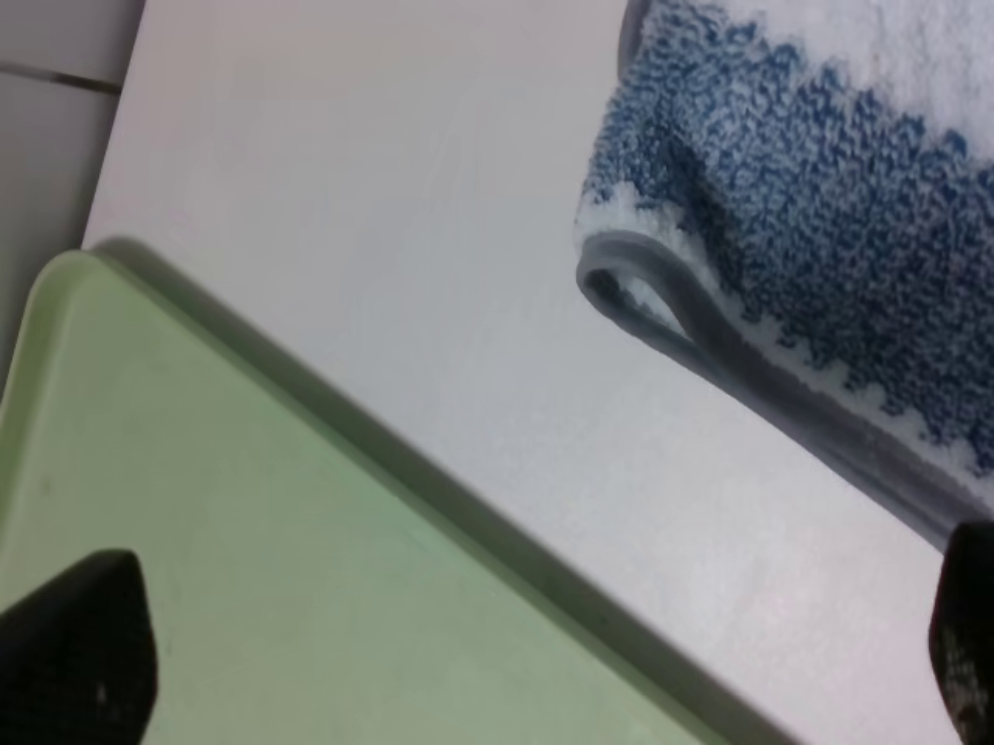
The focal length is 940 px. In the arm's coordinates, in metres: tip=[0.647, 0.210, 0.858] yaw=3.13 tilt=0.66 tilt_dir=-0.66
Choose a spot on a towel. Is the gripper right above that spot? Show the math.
Towel: at (808, 427)
Going straight down, the gripper lands at: (761, 503)
Gap right in the picture ~ 0.019 m
Gap up in the picture ~ 0.019 m
Picture right, in the arm's axes = (cos(yaw), sin(yaw)) = (cos(3.13), sin(3.13)) = (-1.000, 0.012)
Picture up, in the arm's axes = (-sin(yaw), cos(yaw)) = (-0.012, -1.000)
Move = gap right * picture right + gap up * picture up = 0.019 * (-1.000, 0.012) + 0.019 * (-0.012, -1.000) = (-0.019, -0.019) m
New position = tip + move = (0.647, 0.210) + (-0.019, -0.019) = (0.628, 0.191) m
Distance to move = sqrt((-0.019)**2 + (-0.019)**2) = 0.027 m
Lined up (within 0.02 m)? 0.027 >= 0.02, so no
